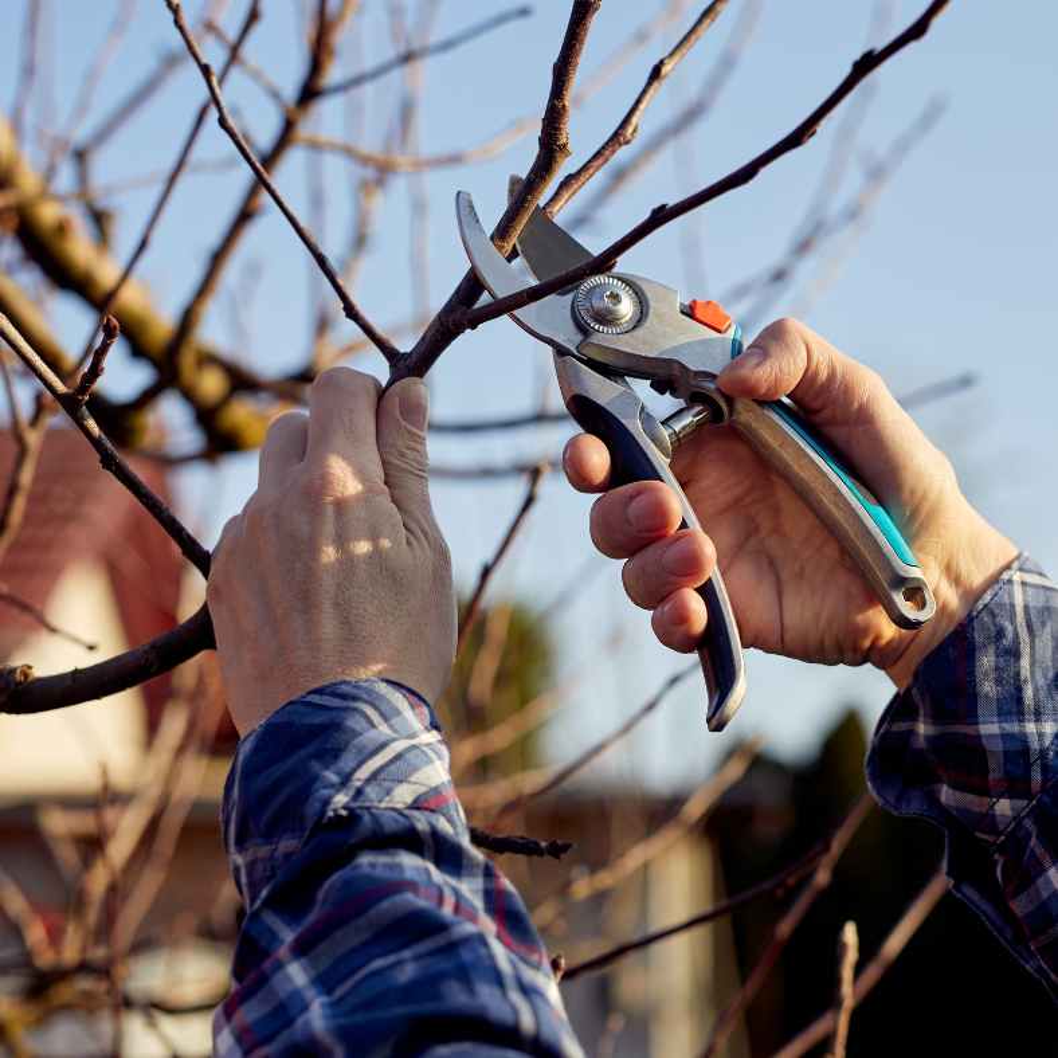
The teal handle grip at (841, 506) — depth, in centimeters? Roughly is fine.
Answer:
The teal handle grip at (841, 506) sits about 73 centimeters away.
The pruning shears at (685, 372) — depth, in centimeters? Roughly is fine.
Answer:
The pruning shears at (685, 372) sits about 74 centimeters away.
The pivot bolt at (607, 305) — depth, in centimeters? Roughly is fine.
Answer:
The pivot bolt at (607, 305) sits about 74 centimeters away.
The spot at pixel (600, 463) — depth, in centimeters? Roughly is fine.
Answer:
The spot at pixel (600, 463) sits about 71 centimeters away.
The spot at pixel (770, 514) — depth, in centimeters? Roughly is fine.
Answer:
The spot at pixel (770, 514) sits about 80 centimeters away.
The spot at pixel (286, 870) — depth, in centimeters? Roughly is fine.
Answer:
The spot at pixel (286, 870) sits about 54 centimeters away.
